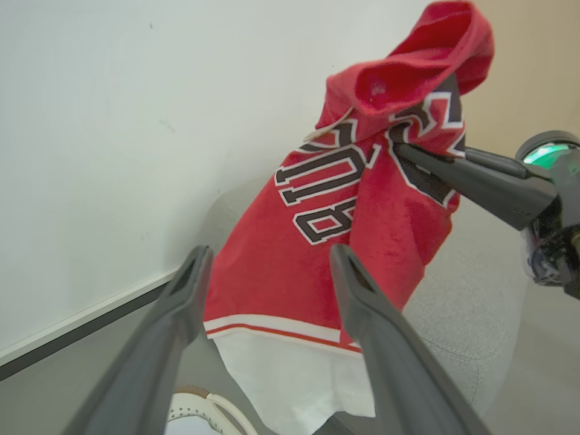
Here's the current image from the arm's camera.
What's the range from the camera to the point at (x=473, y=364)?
around 38.2 centimetres

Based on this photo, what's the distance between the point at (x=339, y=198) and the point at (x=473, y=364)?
around 33.6 centimetres

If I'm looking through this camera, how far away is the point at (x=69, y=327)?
around 56.5 centimetres

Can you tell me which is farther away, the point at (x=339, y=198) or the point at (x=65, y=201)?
the point at (x=65, y=201)

